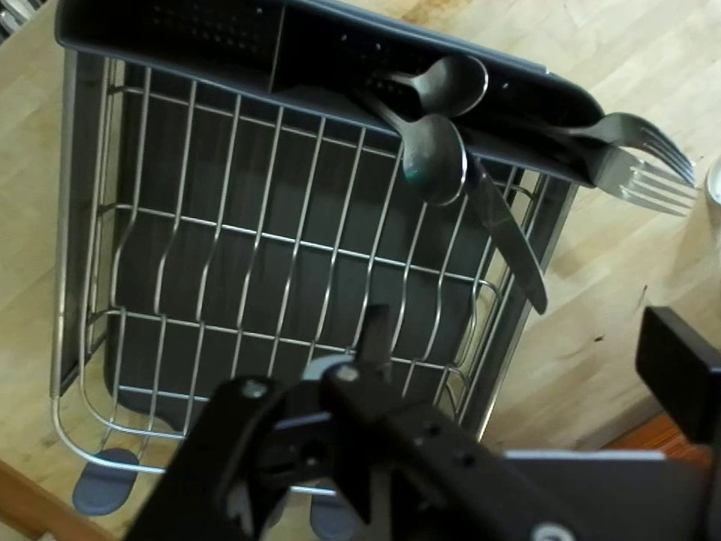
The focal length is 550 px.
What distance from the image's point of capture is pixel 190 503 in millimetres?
85

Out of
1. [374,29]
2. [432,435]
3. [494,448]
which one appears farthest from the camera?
[494,448]

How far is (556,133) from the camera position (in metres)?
0.326

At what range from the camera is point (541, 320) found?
1.755ft

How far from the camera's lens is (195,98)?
0.400 meters

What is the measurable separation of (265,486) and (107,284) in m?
0.384

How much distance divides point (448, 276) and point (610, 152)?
0.179 meters

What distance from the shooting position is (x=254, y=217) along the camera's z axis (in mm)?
438

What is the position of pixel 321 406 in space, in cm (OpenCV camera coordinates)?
(-0.8, 2.8, 11.6)

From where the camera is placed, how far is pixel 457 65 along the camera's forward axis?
284mm

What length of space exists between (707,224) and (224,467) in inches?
21.34

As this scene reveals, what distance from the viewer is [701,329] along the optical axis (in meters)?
0.541

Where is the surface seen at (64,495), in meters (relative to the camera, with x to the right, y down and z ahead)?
(-0.306, 0.234, 0.605)

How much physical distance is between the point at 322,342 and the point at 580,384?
0.284 m

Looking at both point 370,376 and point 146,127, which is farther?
point 146,127

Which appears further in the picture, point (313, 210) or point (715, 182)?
point (715, 182)

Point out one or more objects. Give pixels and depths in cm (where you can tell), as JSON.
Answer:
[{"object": "knife", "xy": [507, 234]}, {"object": "dark caddy", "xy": [204, 34], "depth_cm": 38.2}]

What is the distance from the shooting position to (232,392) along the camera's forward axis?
0.367 ft
